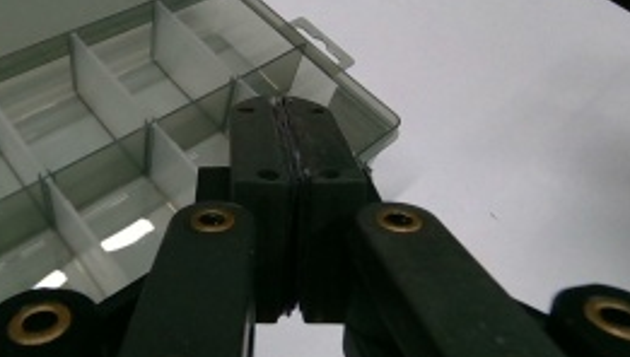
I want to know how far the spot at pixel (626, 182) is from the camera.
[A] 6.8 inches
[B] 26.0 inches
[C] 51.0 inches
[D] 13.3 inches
[D] 13.3 inches
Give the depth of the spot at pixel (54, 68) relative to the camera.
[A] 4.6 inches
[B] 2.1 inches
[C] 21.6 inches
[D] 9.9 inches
[D] 9.9 inches
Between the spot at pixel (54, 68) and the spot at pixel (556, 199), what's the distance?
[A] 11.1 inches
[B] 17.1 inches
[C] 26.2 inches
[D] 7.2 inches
[A] 11.1 inches
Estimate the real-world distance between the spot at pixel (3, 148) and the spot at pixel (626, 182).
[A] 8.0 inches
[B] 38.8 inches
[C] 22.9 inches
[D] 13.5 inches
[D] 13.5 inches
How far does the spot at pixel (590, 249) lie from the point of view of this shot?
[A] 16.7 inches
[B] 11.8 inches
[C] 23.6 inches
[B] 11.8 inches
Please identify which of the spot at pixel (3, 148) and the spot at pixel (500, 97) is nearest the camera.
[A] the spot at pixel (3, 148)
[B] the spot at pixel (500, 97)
[A] the spot at pixel (3, 148)
